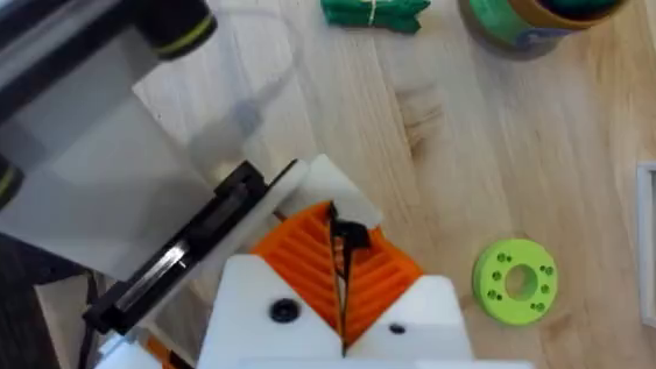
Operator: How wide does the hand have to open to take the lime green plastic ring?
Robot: Approximately 0.090 m.
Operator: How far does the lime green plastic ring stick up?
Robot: Approximately 0.021 m.
